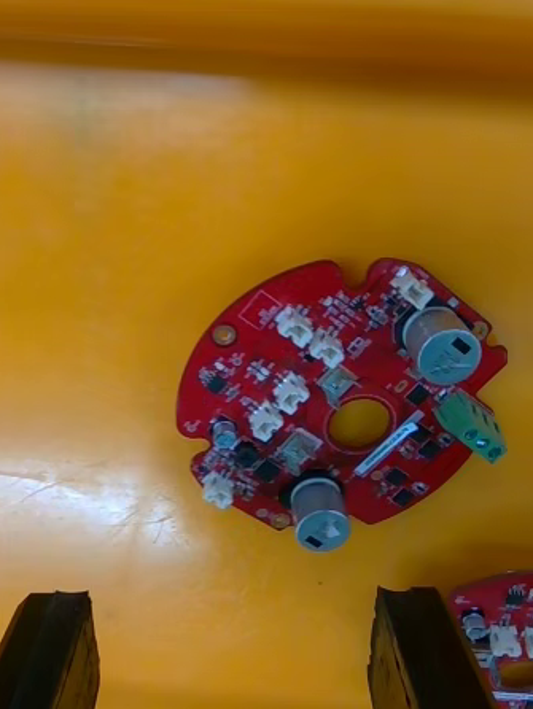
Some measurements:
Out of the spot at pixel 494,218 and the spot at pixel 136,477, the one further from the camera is the spot at pixel 136,477.
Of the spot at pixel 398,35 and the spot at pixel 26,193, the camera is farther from the spot at pixel 26,193.
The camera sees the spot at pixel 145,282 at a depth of 17.7 cm.
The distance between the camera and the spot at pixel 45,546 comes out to 21.6 cm.
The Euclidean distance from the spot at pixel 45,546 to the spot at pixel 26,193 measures 12.1 cm.
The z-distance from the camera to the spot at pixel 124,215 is 16.9 cm.
